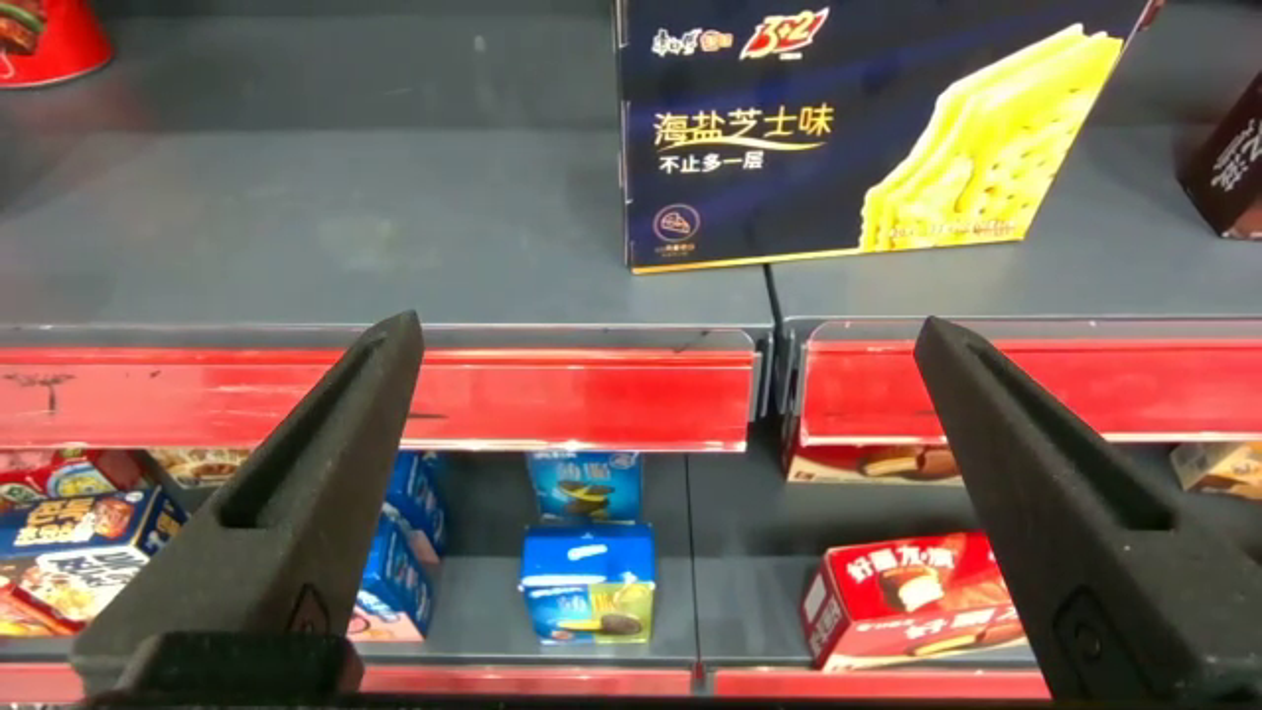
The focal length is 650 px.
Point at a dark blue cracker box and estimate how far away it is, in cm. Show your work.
Position in the image: (852, 127)
Endpoints: (624, 136), (1075, 136)
Apparent size = 1075 - 624 = 451 px
Real size: about 15.9 cm
Depth = focal length * real size / apparent size = 650 * 15.9 / 451 = 22.9 cm
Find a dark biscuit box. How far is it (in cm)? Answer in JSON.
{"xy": [81, 543], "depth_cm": 44.5}
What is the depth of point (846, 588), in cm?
47.1
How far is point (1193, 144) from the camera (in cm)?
30.2
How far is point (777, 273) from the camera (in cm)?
25.2
